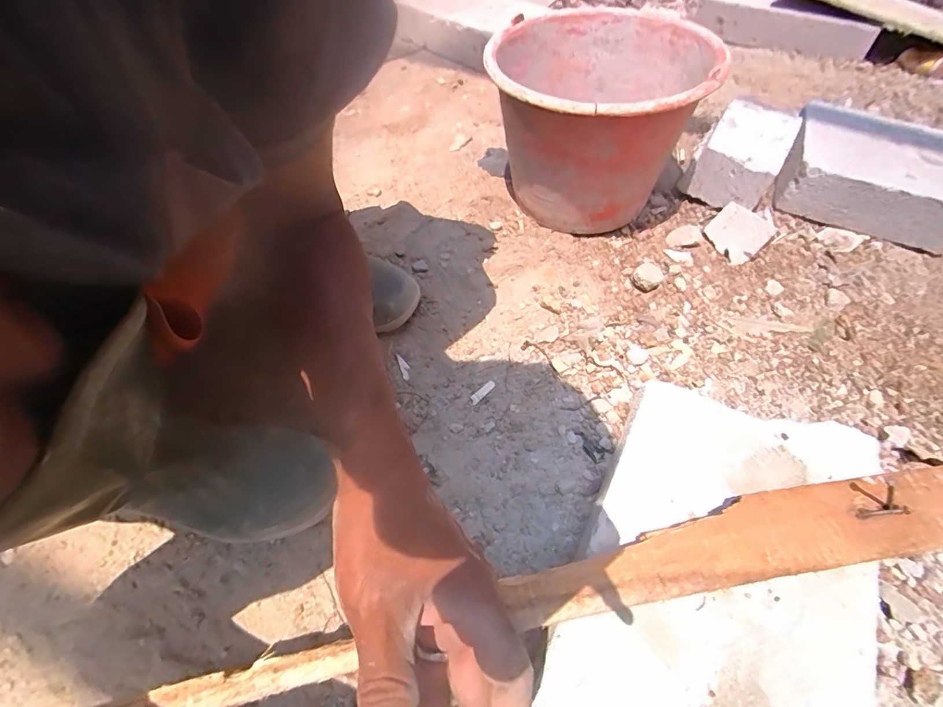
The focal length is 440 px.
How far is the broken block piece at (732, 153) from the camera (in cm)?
68.0
